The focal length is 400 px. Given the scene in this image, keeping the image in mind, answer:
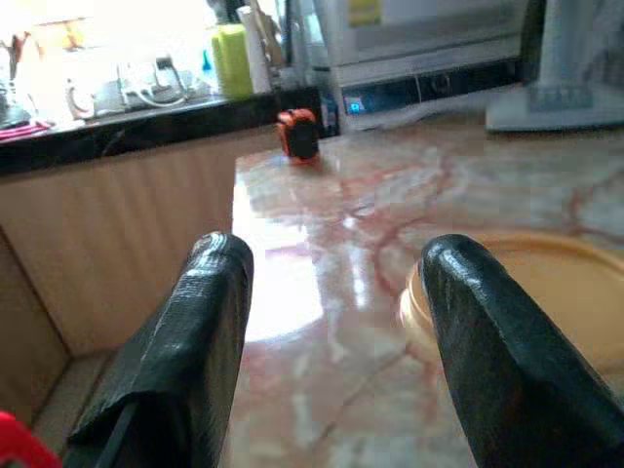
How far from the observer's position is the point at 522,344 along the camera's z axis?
0.063m

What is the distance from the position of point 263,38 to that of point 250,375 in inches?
33.81

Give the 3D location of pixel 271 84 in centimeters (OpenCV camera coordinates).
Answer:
(-10.7, -36.4, 97.4)

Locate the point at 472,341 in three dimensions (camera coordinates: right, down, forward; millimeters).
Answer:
(30, 21, 76)

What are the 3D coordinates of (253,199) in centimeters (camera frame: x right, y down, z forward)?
(-8.5, -4.5, 55.0)

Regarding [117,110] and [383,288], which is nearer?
[383,288]

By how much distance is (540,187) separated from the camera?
1.435ft

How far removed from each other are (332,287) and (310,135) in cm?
35.5

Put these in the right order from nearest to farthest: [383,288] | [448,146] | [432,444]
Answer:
[432,444] → [383,288] → [448,146]

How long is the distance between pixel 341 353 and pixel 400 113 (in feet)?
2.126

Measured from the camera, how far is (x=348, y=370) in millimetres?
252

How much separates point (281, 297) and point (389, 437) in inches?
6.00

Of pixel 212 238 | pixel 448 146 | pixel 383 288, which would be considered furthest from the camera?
pixel 448 146

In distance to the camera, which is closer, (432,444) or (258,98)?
(432,444)

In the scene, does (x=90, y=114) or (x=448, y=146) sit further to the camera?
(x=90, y=114)

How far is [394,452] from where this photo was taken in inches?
7.78

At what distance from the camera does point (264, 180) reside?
0.616 meters

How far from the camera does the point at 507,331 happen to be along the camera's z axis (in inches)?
2.58

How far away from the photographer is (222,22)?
1103 millimetres

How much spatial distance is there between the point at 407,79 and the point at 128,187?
0.812 meters

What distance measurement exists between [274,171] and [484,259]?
0.590 meters

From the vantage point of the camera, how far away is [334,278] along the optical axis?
346 mm

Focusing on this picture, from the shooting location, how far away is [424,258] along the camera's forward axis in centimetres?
10.7
